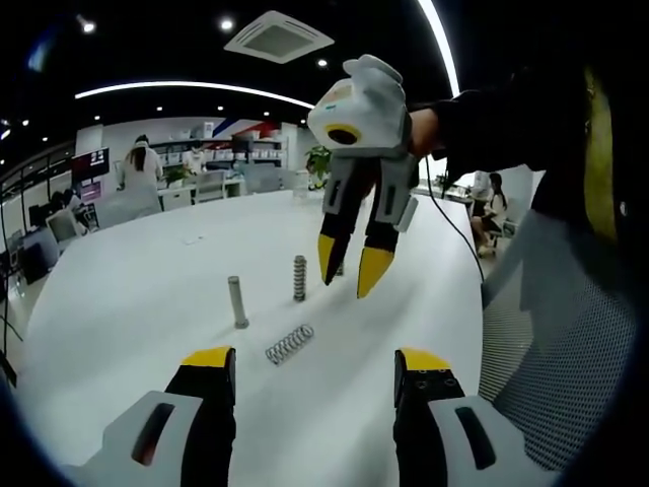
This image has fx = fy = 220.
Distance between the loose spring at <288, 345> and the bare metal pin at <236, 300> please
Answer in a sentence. The actual distance between the loose spring at <288, 345> and the bare metal pin at <236, 300> is close to 2.7 in.
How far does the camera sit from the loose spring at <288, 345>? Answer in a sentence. The estimated depth of the loose spring at <288, 345> from the camera is 7.6 in.
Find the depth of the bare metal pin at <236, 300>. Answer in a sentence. Seen from the camera, the bare metal pin at <236, 300> lies at a depth of 7.8 in.
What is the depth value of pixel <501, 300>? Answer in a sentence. The distance between the lens and pixel <501, 300> is 9.7 in.
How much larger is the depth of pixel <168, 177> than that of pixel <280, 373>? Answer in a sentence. How much farther pixel <168, 177> is than pixel <280, 373> from the camera: 106.5 in.
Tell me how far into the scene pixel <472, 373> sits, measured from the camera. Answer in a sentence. The distance from the camera to pixel <472, 373> is 5.6 in.
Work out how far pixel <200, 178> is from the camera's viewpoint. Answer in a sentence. The distance between the lens and pixel <200, 178> is 100.7 in.
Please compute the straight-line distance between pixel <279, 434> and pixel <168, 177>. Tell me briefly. Straight-line distance, pixel <279, 434> to pixel <168, 177>: 158.8 in.
